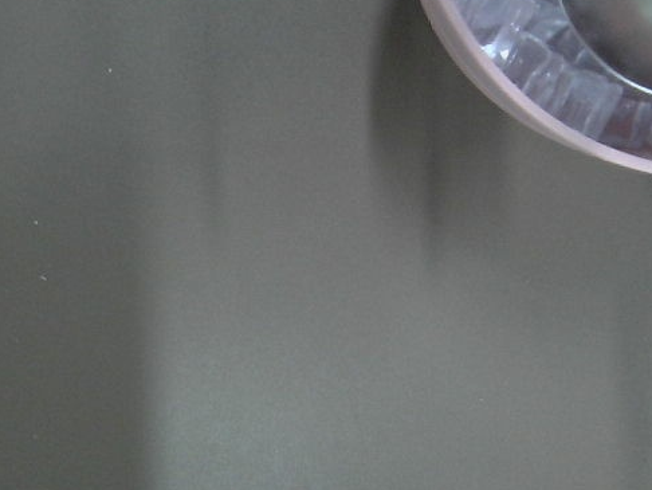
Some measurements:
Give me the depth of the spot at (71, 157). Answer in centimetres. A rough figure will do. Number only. 27
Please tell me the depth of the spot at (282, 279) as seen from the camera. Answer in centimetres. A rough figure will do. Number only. 28
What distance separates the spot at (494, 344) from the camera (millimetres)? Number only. 288
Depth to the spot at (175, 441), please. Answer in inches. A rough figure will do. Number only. 11
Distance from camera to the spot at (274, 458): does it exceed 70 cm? No
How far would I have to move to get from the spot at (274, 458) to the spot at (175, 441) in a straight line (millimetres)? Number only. 46
